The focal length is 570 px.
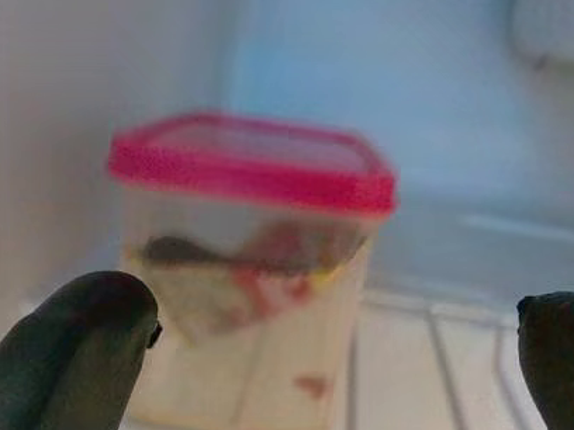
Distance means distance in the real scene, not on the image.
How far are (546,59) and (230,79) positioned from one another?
171 millimetres

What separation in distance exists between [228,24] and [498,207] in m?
0.185

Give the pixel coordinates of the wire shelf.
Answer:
[443, 399]

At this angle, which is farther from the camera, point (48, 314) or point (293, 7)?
point (293, 7)

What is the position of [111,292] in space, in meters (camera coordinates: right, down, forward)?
(-0.027, 0.012, 0.087)

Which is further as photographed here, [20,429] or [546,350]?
[546,350]

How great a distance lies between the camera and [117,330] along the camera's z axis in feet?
0.278

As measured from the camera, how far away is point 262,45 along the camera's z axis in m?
0.326

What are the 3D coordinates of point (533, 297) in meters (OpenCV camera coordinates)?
(0.043, 0.014, 0.097)

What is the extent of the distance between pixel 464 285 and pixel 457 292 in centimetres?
1.1

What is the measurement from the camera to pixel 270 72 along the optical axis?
0.330 meters

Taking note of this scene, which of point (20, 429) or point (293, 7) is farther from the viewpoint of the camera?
point (293, 7)

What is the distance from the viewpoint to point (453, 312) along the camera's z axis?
22.4 centimetres

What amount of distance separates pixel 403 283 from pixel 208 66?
0.142m

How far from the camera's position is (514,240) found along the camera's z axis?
0.325 m

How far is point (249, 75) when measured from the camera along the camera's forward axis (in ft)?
1.086

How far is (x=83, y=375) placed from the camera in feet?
0.236

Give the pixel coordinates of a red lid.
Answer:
[246, 172]

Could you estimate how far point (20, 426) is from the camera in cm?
5.9
